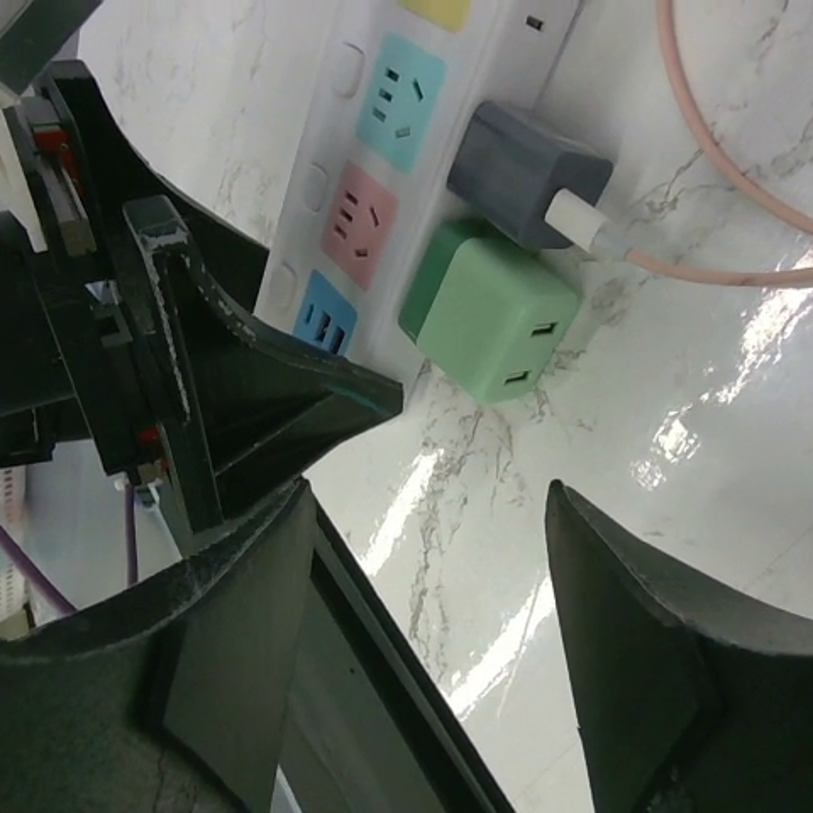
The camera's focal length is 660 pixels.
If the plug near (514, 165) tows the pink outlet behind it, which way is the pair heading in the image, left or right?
right
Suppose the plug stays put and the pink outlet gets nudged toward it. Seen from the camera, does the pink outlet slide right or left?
right
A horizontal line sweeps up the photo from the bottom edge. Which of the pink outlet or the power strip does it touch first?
the pink outlet
